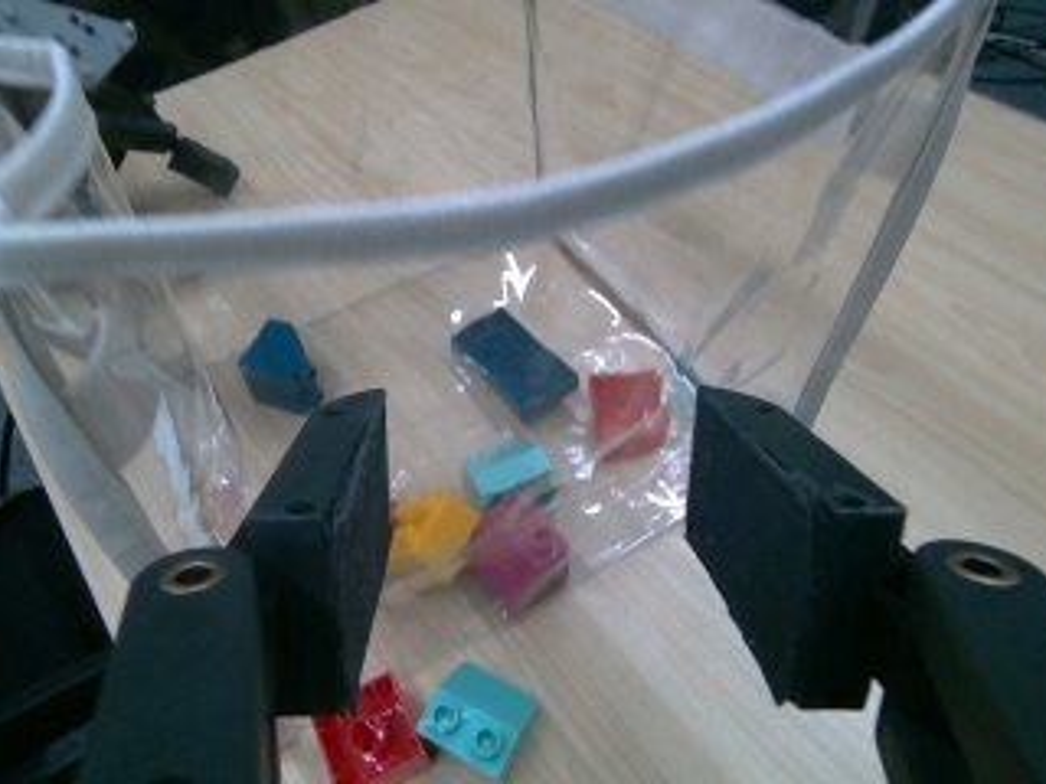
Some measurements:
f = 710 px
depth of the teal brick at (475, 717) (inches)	9.3
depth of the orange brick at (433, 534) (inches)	10.7
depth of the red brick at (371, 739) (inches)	9.8
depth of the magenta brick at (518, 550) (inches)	10.6
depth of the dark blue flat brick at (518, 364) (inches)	13.5
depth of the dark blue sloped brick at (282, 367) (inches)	13.1
